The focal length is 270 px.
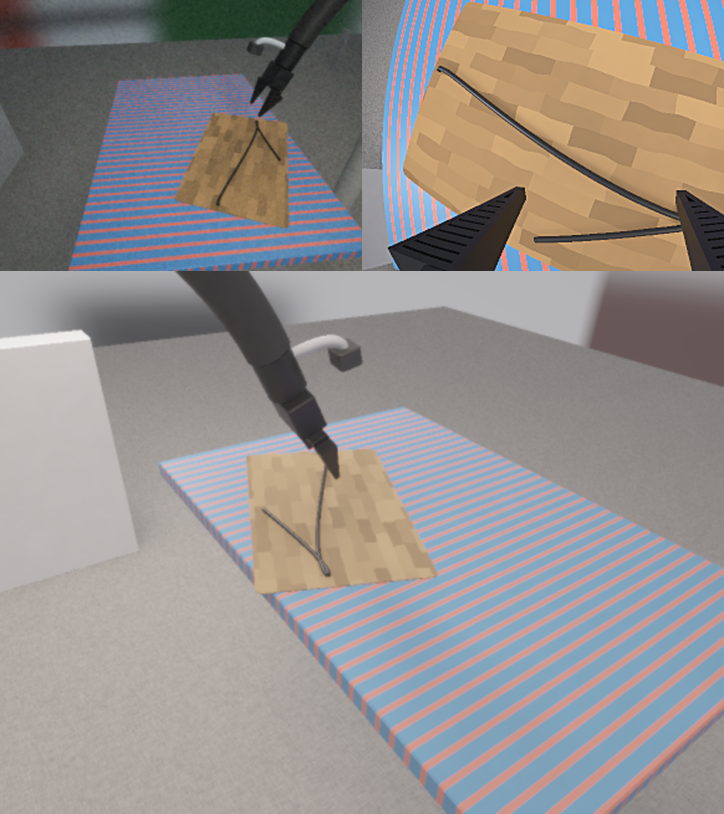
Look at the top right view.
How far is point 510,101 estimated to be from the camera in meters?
0.28

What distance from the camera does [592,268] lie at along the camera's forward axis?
0.24 m

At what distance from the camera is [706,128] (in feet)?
0.69

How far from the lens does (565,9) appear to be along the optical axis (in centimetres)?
27.6

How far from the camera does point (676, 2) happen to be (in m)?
0.23

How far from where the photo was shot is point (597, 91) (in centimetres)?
25.0

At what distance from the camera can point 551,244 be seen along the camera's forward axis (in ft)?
0.84

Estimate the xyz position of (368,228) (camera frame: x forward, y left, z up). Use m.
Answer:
(1.286, 1.006, -0.533)

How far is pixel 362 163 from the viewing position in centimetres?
179.7

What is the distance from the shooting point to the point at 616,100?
0.24 metres
